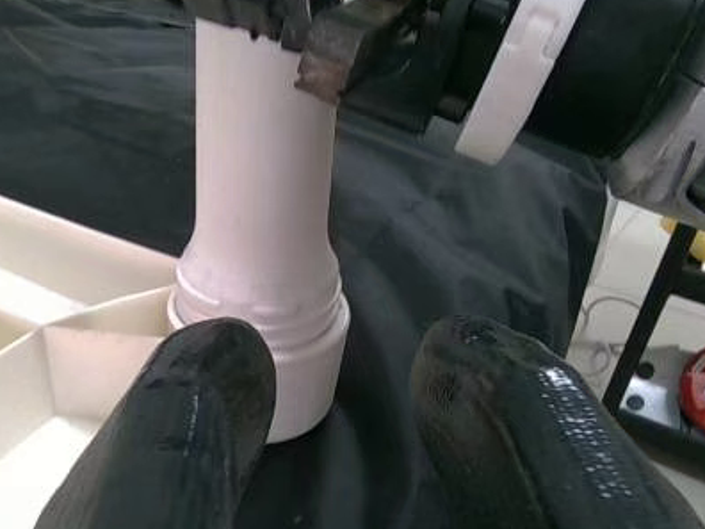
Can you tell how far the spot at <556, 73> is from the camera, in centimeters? 14.2 cm
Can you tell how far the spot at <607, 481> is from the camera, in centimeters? 6.2 cm
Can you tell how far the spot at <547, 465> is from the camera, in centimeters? 6.4 cm
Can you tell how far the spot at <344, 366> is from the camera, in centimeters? 28.6 cm
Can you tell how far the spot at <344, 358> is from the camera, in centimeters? 29.0 cm
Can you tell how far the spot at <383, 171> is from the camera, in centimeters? 47.9 cm
